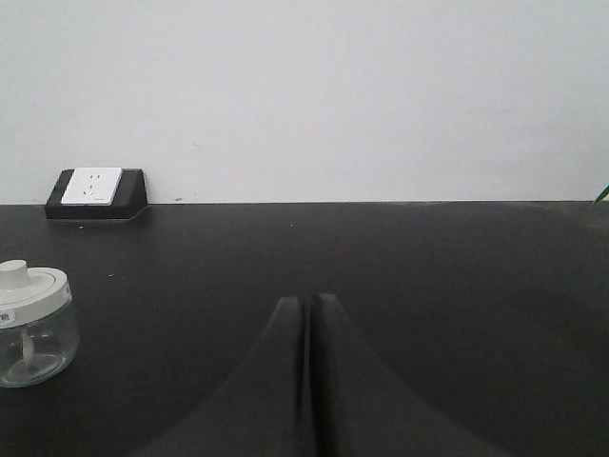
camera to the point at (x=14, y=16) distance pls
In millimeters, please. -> 792mm
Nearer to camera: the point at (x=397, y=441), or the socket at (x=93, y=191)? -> the point at (x=397, y=441)
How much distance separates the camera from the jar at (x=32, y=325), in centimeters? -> 38.2cm
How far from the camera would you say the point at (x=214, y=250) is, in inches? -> 26.5in
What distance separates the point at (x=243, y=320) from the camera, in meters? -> 0.494m
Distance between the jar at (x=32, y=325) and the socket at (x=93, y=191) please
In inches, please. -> 19.2in
